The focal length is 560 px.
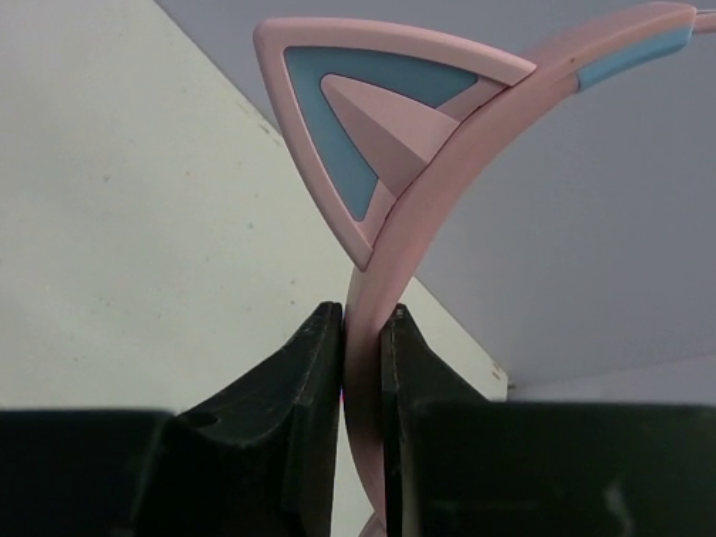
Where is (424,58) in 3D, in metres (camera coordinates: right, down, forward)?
(0.013, -0.041, 0.107)

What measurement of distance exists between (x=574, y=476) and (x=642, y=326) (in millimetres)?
991

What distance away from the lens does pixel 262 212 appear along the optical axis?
2.326 ft

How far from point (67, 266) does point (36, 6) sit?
26.7 cm

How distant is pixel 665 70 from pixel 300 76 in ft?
2.014

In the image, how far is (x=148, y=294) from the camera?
560 millimetres

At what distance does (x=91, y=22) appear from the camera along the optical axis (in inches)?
23.40

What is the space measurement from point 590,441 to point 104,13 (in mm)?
709

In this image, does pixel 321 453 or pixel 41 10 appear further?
pixel 41 10

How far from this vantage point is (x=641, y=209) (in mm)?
731

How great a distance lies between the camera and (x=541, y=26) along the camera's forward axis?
58.4cm

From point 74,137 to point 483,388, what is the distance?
77.3cm

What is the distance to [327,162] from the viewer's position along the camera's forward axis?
11.6 cm

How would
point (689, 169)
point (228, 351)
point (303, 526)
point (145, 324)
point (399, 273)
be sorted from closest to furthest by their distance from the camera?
point (303, 526) < point (399, 273) < point (145, 324) < point (228, 351) < point (689, 169)

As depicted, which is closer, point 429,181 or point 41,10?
point 429,181

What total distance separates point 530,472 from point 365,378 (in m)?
0.102

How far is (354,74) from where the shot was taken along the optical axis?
0.110m

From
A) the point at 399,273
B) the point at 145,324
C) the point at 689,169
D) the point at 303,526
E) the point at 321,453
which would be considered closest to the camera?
the point at 303,526

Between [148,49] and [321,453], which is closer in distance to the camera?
[321,453]

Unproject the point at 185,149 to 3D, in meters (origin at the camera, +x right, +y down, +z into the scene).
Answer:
(-0.199, -0.137, 0.645)

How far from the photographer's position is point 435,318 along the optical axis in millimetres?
952

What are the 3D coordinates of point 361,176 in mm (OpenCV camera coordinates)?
(1, -19, 116)

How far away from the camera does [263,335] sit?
0.656m
